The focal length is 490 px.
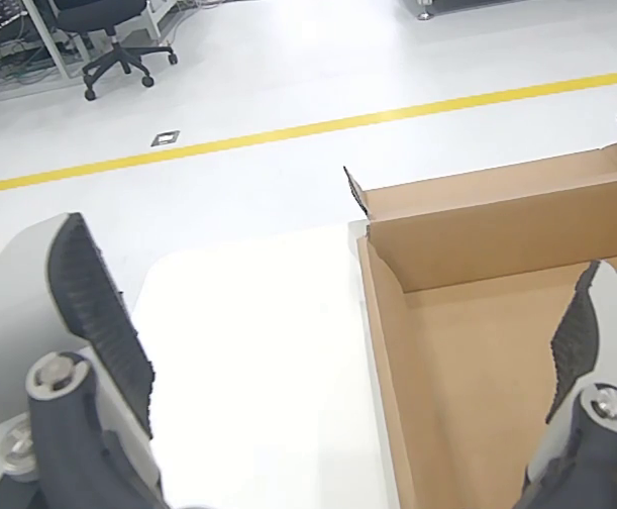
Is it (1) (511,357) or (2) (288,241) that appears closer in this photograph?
(1) (511,357)

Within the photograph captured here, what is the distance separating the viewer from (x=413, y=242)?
0.380 meters

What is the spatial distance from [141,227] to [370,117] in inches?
41.02

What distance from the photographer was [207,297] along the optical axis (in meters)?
0.450

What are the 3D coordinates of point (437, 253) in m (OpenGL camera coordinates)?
(0.104, 0.000, -0.383)

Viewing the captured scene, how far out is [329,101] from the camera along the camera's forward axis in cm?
224.5

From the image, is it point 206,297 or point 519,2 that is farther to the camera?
point 519,2

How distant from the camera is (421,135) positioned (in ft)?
6.159

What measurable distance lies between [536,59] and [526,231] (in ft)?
7.114

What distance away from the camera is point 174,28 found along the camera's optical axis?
11.556 ft

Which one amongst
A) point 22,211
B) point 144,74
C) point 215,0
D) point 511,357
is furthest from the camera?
point 215,0

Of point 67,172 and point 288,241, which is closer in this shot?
point 288,241

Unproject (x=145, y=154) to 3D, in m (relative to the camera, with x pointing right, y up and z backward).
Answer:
(-0.741, 0.459, -2.218)

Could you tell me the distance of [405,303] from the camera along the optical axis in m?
0.388

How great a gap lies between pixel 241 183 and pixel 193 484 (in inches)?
64.41

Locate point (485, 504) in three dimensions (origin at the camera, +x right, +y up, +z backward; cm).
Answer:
(10.0, -14.2, -26.9)

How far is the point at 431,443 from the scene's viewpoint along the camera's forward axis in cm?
27.4

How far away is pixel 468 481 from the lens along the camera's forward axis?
28.0 cm

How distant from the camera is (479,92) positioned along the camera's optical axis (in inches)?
79.78

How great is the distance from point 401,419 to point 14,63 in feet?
14.240

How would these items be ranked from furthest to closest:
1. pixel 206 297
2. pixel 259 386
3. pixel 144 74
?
pixel 144 74 → pixel 206 297 → pixel 259 386

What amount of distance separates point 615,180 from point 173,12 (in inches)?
156.55

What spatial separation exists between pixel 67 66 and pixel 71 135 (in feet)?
3.485
